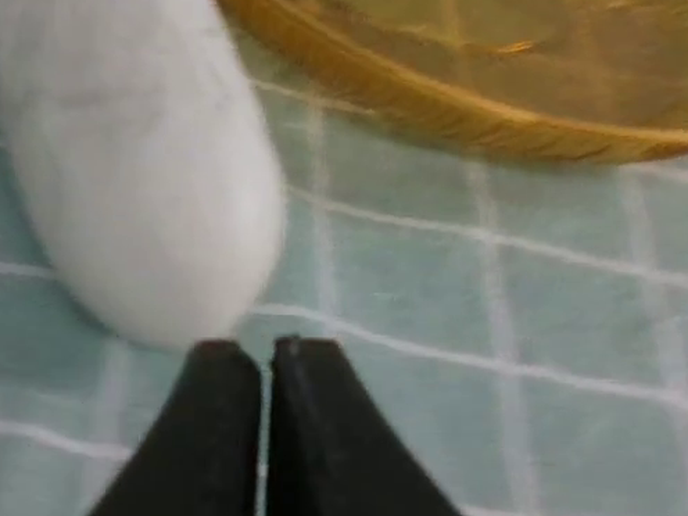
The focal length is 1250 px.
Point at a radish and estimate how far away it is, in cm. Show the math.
Location: (124, 99)
Edge pixels: (11, 159), (250, 82)
Span in pixels = sqrt((250 - 11)^2 + (159 - 82)^2) = 251 px
Physical span: about 5.3 cm
Depth = focal length * physical span / span in pixels = 1250 * 5.3 / 251 = 26.4 cm
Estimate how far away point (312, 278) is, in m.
0.294
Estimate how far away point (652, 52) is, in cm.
40.8
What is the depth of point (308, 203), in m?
0.311
